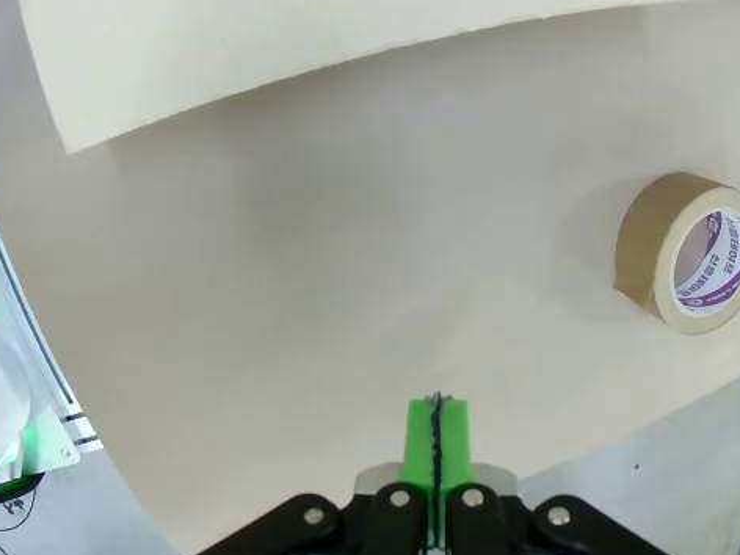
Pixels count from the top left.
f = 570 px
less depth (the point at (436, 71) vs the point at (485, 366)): The point at (436, 71)
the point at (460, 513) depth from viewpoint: 9.7 centimeters
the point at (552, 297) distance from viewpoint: 38.6 centimeters
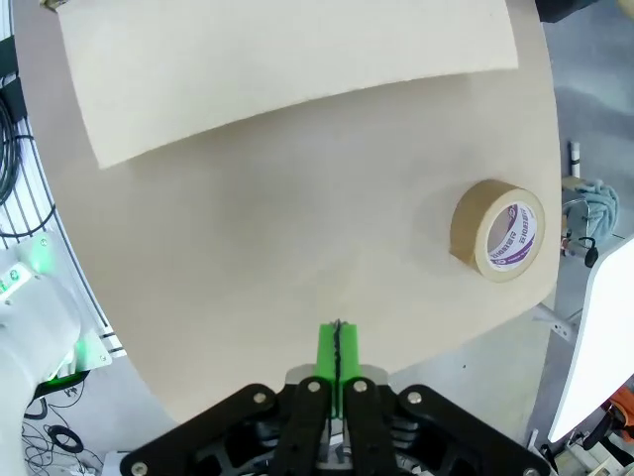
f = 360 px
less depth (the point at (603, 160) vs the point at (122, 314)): The point at (122, 314)
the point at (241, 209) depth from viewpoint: 33.3 centimeters
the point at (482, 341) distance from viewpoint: 173.8 centimeters
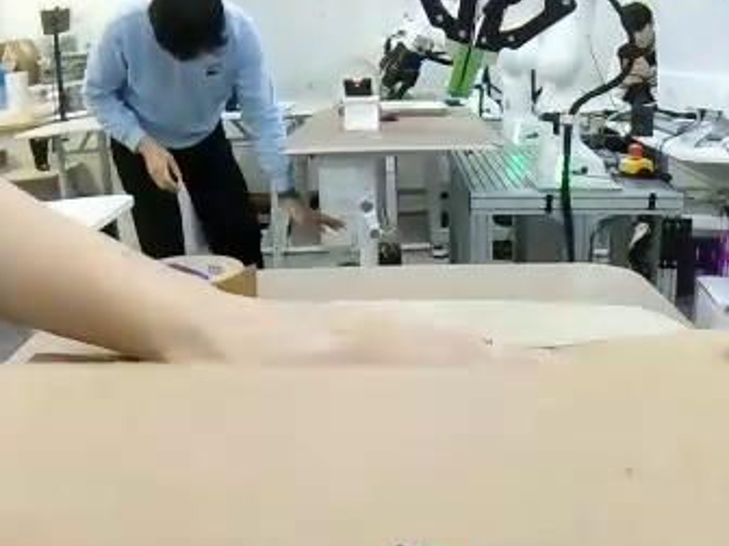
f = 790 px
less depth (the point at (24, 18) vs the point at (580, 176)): The point at (580, 176)
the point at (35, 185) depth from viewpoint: 397.6 centimeters
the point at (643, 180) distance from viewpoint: 236.9 centimeters
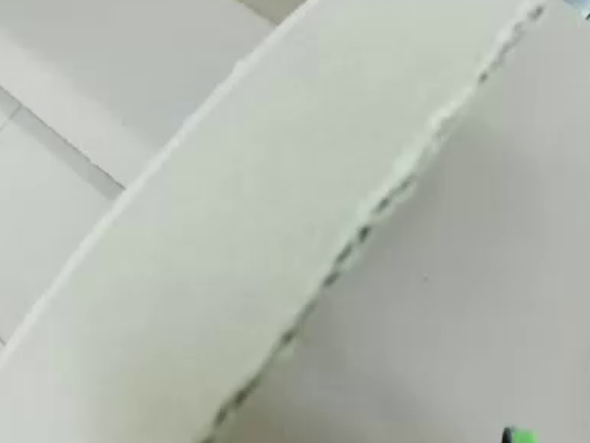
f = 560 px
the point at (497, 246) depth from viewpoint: 27.3 centimeters
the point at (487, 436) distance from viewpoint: 24.5 centimeters
